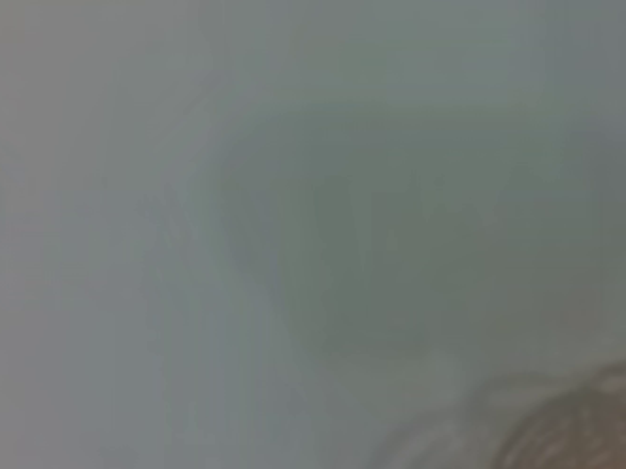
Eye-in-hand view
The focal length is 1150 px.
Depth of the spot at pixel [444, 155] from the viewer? ~246 millimetres
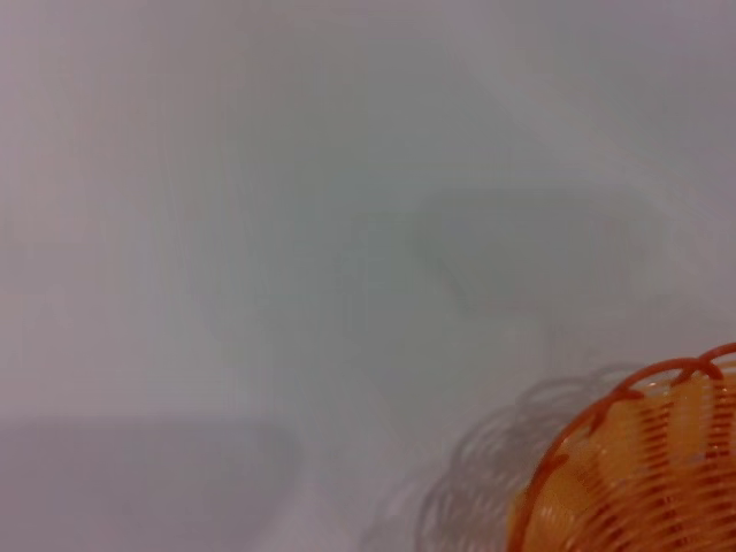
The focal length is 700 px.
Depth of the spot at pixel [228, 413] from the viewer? ~227 millimetres
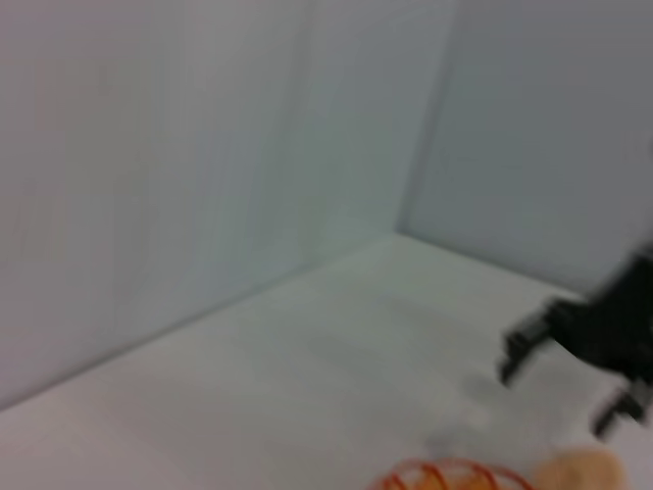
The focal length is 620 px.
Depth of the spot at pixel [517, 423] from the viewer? ~554 millimetres
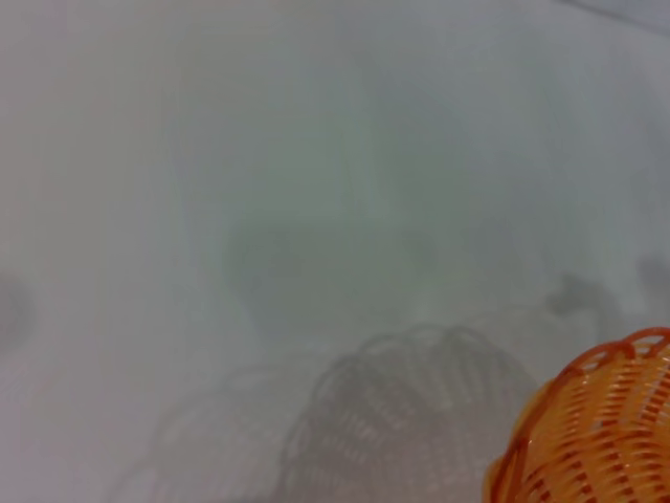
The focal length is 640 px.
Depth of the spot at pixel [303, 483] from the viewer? ~247 millimetres
